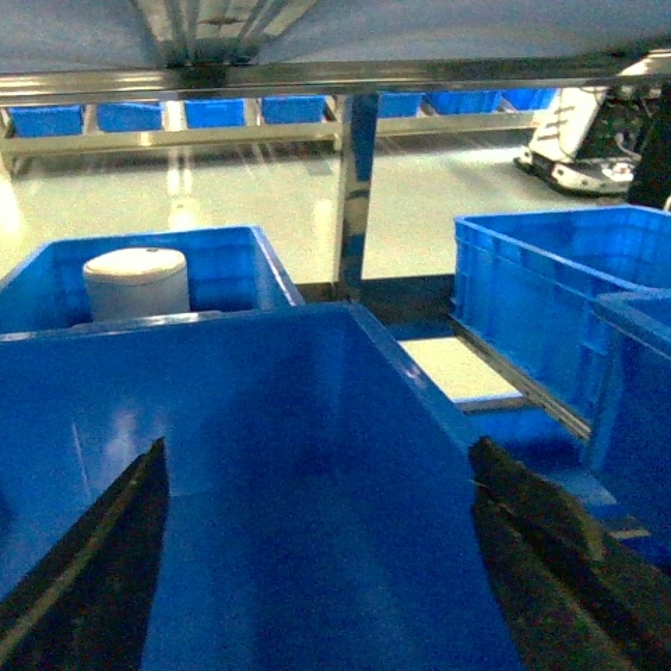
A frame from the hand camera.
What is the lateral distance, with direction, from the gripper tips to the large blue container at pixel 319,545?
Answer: 37mm to the right.
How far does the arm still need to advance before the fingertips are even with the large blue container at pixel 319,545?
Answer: 236mm.
